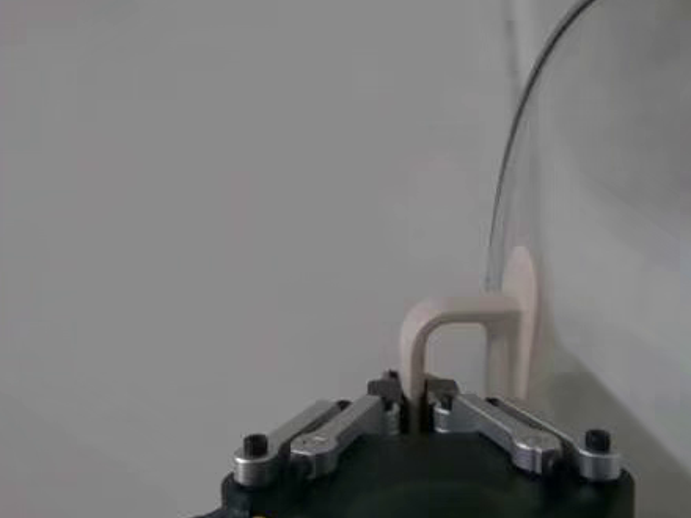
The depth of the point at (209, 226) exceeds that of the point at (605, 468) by 40.5 cm.
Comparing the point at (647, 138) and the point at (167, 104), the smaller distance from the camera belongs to the point at (647, 138).
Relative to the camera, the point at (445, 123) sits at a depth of 53.0 cm.
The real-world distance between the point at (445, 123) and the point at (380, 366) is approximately 27.9 cm.
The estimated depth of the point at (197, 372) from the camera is 59.3 cm.
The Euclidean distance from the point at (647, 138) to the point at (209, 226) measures 41.3 cm.
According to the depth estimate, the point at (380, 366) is 59.4 cm from the camera.
